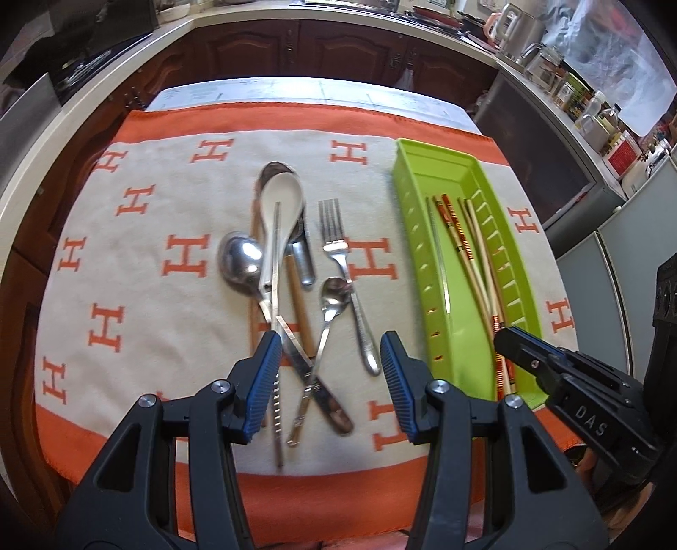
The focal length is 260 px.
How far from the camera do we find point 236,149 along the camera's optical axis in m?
0.28

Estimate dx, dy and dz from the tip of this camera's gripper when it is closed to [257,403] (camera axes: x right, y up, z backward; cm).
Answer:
(-2.4, -1.0, 5.7)

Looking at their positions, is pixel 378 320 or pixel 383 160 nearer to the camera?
pixel 378 320

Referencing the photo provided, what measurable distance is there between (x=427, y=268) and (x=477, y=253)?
9.7cm

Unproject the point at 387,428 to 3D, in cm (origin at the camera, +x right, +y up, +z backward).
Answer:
(4.3, -12.5, -17.0)

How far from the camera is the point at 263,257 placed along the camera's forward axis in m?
0.21

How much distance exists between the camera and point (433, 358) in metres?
0.19

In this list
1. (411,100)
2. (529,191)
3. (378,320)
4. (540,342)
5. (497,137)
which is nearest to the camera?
(540,342)

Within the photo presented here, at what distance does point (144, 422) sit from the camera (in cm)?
5.1

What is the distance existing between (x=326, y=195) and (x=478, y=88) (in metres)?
0.95

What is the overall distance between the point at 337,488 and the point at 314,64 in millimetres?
979

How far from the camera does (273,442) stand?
0.509ft

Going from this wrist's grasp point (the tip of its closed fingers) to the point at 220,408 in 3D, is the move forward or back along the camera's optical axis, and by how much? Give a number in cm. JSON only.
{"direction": "back", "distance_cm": 6.6}

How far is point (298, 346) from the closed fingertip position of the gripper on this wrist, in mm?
69

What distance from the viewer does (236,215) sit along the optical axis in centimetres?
23.5

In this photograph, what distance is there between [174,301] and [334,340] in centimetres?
13.8

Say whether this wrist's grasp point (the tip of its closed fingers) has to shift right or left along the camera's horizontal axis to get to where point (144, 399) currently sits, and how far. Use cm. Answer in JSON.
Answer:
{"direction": "left", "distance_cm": 6.1}

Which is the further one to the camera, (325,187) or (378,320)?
(325,187)

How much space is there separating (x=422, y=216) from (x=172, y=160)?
0.29 meters

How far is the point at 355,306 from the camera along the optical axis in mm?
210

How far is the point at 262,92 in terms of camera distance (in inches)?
14.13

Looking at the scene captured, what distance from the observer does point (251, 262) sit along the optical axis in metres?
0.21

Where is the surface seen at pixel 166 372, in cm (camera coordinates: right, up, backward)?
(-13.0, -8.4, -16.4)

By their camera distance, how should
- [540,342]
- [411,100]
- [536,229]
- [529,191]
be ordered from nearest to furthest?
[540,342] → [536,229] → [411,100] → [529,191]

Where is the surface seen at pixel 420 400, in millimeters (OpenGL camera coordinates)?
(26, -40, -67)

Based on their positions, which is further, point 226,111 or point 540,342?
point 226,111

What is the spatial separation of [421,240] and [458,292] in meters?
0.07
